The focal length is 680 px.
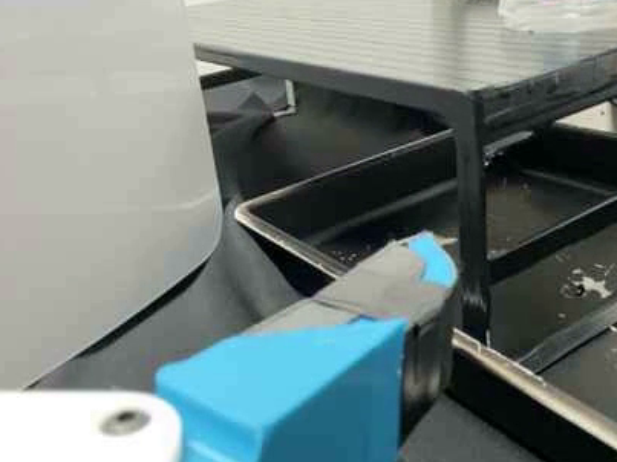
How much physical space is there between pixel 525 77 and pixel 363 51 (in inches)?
4.72

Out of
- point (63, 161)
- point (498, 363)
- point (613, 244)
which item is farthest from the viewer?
point (613, 244)

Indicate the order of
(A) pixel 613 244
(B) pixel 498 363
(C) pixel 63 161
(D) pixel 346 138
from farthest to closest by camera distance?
(D) pixel 346 138
(A) pixel 613 244
(C) pixel 63 161
(B) pixel 498 363

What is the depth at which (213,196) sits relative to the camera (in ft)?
1.561

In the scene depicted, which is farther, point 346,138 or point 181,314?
point 346,138

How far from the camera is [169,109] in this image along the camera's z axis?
0.427 m

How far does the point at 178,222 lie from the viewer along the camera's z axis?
0.452m

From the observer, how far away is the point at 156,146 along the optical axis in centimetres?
42.4

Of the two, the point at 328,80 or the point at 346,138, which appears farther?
the point at 346,138

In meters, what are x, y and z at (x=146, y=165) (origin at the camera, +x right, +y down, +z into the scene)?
(-0.099, -0.040, 0.419)

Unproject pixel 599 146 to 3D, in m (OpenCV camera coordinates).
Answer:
(0.224, -0.066, 0.519)

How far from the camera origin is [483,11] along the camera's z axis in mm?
467

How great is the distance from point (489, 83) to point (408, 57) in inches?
3.07

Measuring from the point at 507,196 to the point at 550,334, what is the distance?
186mm

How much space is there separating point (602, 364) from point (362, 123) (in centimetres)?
46.0

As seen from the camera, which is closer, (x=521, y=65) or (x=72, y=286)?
(x=521, y=65)

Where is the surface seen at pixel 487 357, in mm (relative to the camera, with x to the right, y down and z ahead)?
(78, 54, 300)

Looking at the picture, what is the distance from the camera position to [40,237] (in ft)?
1.213

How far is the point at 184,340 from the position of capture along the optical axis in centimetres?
40.8

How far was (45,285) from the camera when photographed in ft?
1.237

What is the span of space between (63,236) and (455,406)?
224 millimetres

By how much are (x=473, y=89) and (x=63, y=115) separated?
218mm

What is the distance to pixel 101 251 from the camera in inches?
15.90
